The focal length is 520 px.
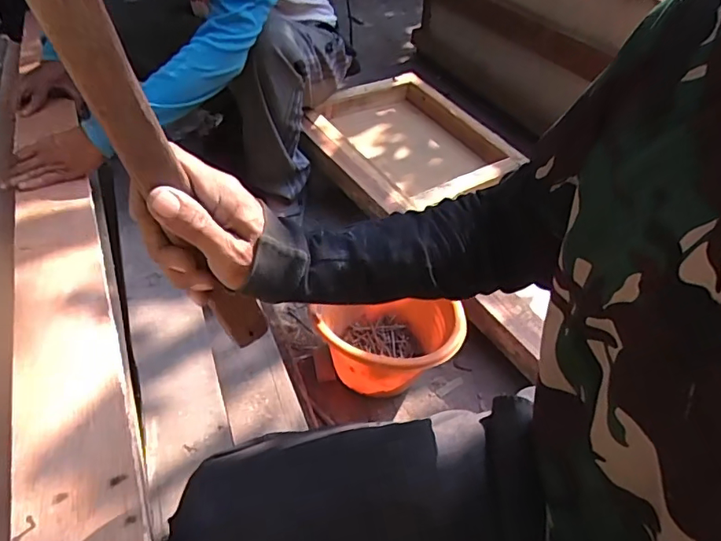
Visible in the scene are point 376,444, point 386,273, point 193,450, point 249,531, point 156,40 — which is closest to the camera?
point 386,273

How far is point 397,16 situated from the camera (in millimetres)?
2314

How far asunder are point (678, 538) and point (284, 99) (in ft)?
2.953

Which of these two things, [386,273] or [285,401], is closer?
[386,273]

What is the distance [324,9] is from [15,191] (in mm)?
735

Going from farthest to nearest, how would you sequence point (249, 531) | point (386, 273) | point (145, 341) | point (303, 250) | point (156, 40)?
point (156, 40), point (145, 341), point (249, 531), point (386, 273), point (303, 250)

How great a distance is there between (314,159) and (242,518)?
975 mm

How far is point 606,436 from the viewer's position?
316 mm

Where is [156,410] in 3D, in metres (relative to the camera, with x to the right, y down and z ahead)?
(-0.257, 0.176, 0.650)

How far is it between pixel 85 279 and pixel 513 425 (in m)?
0.527

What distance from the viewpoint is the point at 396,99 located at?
1.454 m

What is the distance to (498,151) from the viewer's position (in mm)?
1303

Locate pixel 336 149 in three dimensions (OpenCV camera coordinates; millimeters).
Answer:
(-54, -275, 1176)

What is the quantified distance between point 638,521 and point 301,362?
0.702 meters

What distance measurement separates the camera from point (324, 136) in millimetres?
1210

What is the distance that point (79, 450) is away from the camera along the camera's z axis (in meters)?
0.476

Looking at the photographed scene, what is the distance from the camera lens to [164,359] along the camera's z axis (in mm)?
722

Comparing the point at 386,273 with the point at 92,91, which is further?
the point at 386,273

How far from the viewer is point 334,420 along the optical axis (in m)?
0.863

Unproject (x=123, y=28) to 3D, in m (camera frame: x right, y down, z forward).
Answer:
(-0.475, -0.485, 1.033)

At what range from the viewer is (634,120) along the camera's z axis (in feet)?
0.897

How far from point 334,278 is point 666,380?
215mm

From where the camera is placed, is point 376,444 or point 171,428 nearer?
point 376,444
